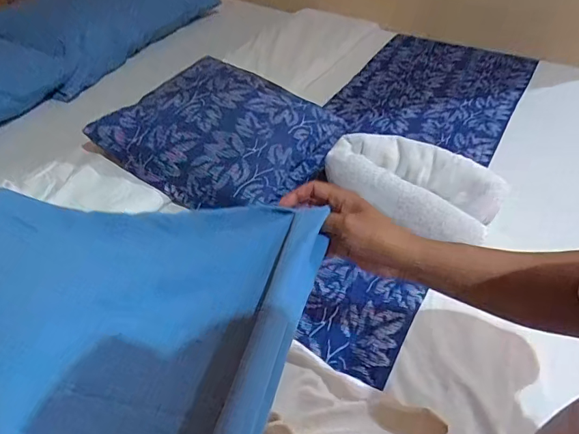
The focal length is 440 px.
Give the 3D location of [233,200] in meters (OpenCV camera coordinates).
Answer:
(-0.094, -0.028, 0.748)

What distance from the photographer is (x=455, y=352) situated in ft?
1.870

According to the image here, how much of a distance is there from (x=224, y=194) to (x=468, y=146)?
20.67 inches

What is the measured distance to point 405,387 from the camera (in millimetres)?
553

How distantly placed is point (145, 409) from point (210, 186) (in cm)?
44.4

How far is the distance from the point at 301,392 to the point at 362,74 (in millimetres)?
926

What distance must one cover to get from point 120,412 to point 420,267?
28.8cm

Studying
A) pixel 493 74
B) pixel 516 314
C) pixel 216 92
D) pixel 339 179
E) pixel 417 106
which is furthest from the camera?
pixel 493 74

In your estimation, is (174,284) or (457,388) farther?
(457,388)

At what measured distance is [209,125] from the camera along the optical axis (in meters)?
0.795

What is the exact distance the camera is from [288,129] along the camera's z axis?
82.8cm

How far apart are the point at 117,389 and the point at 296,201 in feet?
0.783

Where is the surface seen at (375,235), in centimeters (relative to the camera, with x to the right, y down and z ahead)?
(8.0, 1.7, 41.2)

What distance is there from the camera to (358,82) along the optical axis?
112.7 cm

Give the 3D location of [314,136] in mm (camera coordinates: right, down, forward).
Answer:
(50, -160, 882)

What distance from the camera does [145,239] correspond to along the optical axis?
0.484m

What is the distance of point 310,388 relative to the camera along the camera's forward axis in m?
0.417

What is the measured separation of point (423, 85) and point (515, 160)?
0.345 metres

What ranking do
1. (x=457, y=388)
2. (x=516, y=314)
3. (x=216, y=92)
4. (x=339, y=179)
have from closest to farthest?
1. (x=516, y=314)
2. (x=457, y=388)
3. (x=339, y=179)
4. (x=216, y=92)

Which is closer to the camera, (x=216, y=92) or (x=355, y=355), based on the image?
(x=355, y=355)

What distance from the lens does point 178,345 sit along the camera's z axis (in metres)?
0.390

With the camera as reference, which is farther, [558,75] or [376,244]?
[558,75]

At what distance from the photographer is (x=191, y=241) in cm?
46.2
